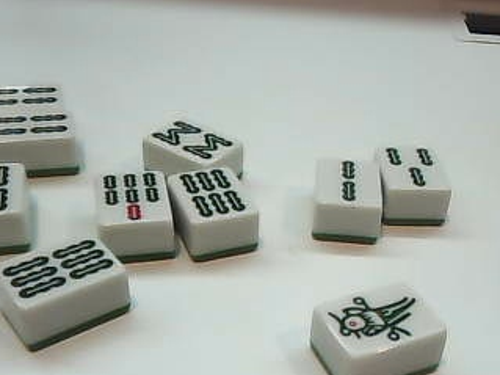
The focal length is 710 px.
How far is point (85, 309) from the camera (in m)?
0.281
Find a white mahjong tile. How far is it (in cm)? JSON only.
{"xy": [57, 292], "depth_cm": 27.2}
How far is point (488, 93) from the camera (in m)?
0.498
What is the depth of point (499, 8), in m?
0.647
